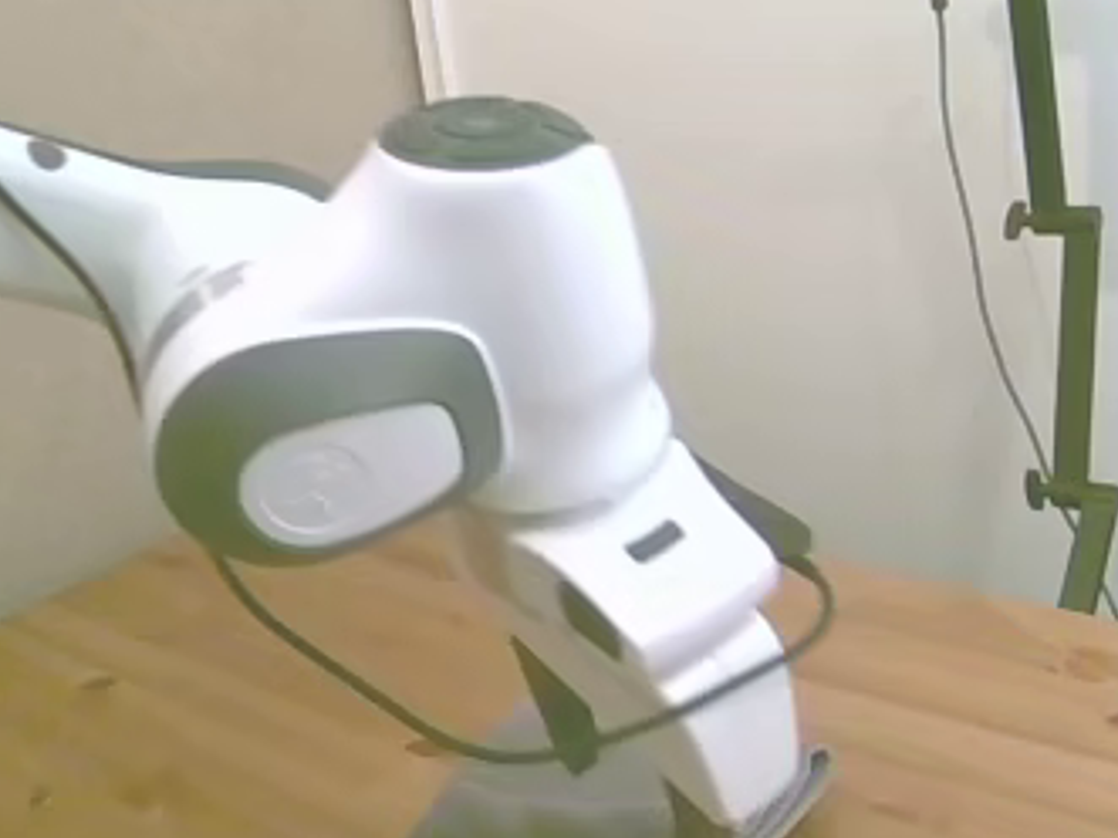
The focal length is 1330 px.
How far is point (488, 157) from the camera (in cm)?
40.7
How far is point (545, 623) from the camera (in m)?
0.546
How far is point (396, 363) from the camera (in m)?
0.405
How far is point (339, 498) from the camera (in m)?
0.414
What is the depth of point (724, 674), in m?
0.453
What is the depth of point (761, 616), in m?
0.466
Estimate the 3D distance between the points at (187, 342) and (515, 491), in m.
0.122
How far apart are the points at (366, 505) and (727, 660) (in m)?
0.138
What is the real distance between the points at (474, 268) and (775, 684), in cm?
18.3
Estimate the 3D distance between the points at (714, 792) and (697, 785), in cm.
1.3
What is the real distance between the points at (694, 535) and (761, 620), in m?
0.038
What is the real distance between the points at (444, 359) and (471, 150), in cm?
6.5
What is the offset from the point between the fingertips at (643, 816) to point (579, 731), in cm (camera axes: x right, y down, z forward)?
-2.9, -3.3, 1.7
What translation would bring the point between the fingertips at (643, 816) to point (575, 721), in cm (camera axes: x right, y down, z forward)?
-3.0, -3.9, 1.4
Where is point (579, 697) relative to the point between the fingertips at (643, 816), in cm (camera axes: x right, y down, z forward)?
-2.9, -5.1, 1.0
